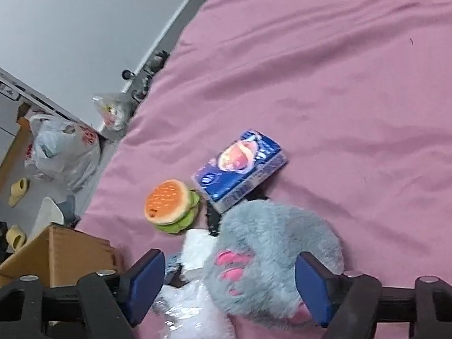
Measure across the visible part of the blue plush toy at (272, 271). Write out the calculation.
Physical size ≈ 7.7 cm
Endpoints: (255, 321), (295, 207)
Apparent size = √((295 - 255)² + (321 - 207)²) = 121 px
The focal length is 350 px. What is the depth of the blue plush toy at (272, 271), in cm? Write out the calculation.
Depth = focal length · physical size / apparent size = 350 · 7.7 / 121 = 22.3 cm
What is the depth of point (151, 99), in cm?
46.8
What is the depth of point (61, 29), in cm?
113.7
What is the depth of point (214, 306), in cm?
25.9
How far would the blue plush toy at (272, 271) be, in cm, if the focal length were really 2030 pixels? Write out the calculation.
Depth = focal length · physical size / apparent size = 2030 · 7.7 / 121 = 129.2 cm
